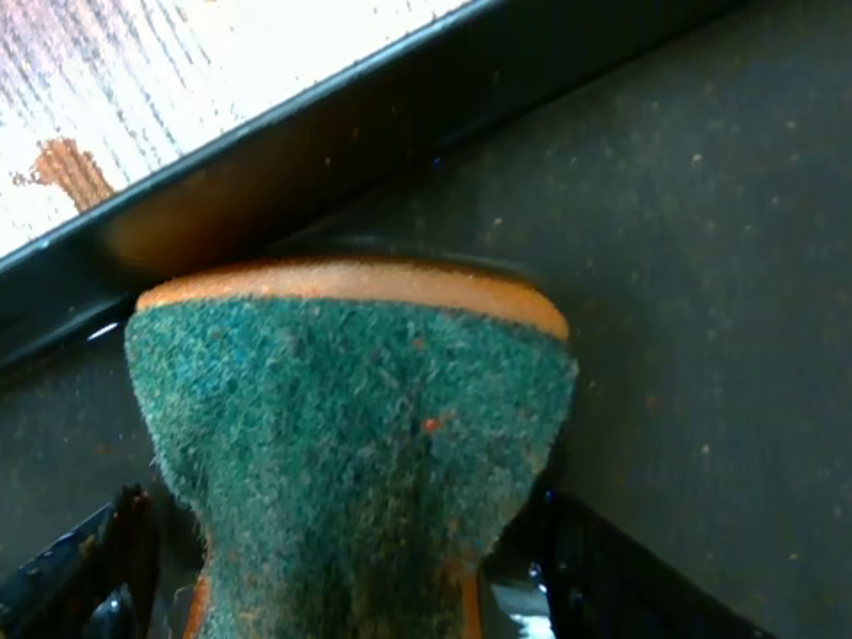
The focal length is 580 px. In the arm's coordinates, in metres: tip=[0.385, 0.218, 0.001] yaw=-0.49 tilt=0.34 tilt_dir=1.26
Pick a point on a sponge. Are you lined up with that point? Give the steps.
Sponge: at (354, 416)
Where the gripper would land: (342, 525)
Gap right in the image ≈ 0.002 m
Gap up in the image ≈ 0.024 m
Image right, in the arm's axes = (cos(yaw), sin(yaw)) = (cos(-0.49), sin(-0.49)) = (0.882, -0.471)
Image up, in the arm's axes = (-sin(yaw), cos(yaw)) = (0.471, 0.882)
Move = gap right * image right + gap up * image up = 0.002 * (0.882, -0.471) + 0.024 * (0.471, 0.882) = (0.013, 0.020) m
Target = tip + move = (0.385, 0.218) + (0.013, 0.020) = (0.398, 0.238) m
Distance to move = sqrt(0.013^2 + 0.020^2) = 0.024 m
Lined up (within 0.02 m)? 0.024 >= 0.02, so no
